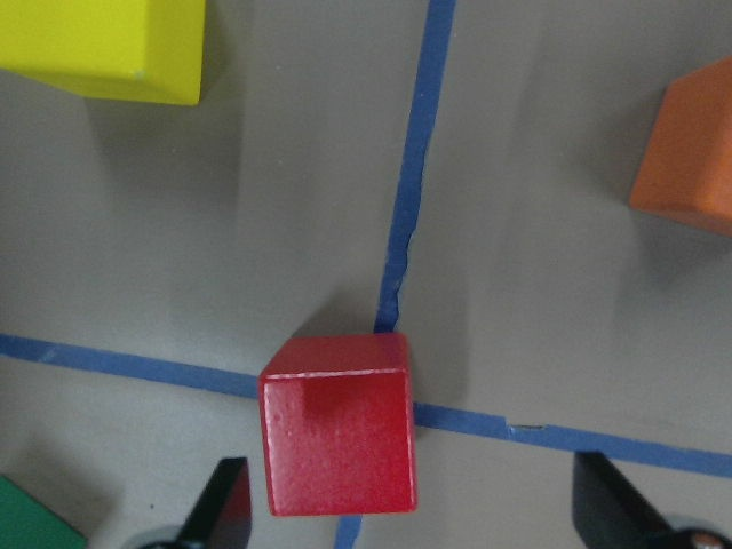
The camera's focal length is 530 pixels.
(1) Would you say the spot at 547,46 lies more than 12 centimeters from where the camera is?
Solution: Yes.
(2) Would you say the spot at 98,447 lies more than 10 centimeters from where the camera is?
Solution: Yes.
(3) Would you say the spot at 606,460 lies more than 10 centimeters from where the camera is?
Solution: Yes.
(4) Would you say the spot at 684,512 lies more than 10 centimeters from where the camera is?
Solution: Yes.
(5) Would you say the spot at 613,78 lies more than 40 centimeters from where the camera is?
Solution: No.
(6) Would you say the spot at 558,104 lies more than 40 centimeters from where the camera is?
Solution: No.
